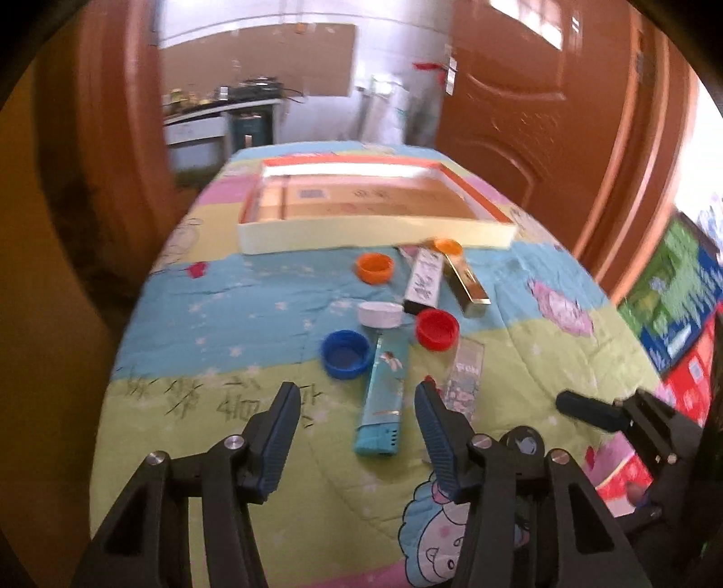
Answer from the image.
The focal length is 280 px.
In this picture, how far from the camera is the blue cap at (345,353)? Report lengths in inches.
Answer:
It's about 6.8 in away.
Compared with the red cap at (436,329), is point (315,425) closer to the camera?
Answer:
yes
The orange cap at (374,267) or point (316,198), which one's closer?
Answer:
Looks like the orange cap at (374,267).
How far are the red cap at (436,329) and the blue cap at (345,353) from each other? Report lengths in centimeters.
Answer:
Roughly 6.7 cm.
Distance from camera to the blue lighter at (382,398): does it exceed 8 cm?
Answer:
yes
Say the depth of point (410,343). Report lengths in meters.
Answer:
The camera is 0.187 m from point (410,343).
